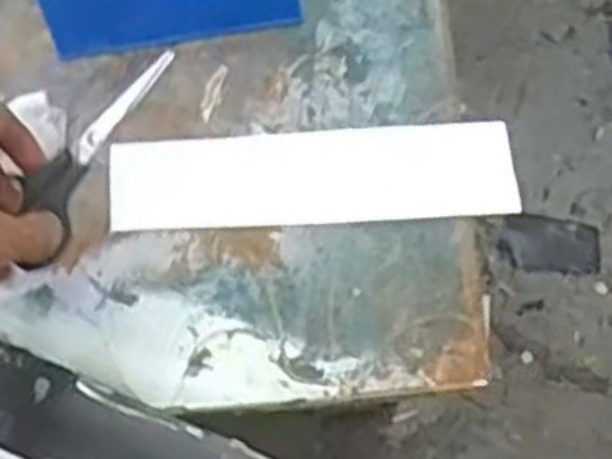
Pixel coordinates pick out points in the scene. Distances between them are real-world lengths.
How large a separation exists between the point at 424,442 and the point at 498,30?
58.0 centimetres

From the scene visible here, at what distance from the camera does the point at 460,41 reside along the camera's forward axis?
57.91 inches

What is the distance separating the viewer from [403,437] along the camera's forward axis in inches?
53.34

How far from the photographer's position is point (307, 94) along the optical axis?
2.181 feet

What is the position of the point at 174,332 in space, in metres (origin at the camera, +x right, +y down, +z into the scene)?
(-0.079, 0.062, 0.630)

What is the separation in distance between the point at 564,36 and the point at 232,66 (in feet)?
2.978

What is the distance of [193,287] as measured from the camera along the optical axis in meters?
0.637

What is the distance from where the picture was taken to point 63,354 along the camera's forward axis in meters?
0.627

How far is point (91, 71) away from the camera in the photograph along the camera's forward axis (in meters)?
0.668

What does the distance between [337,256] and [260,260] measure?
0.047 metres

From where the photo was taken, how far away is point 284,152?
652 millimetres

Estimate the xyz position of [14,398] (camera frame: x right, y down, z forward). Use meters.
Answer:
(-0.163, 0.094, 0.591)

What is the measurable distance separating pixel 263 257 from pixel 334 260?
43 mm

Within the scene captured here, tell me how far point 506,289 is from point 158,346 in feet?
2.719

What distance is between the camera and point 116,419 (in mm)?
580

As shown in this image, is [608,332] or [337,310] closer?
[337,310]

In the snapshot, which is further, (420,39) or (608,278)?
(608,278)

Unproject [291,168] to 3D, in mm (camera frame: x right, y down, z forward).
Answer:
(-9, -38, 648)

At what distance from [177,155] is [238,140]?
0.040 metres

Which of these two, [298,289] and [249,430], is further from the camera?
[249,430]

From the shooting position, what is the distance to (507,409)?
4.441 feet
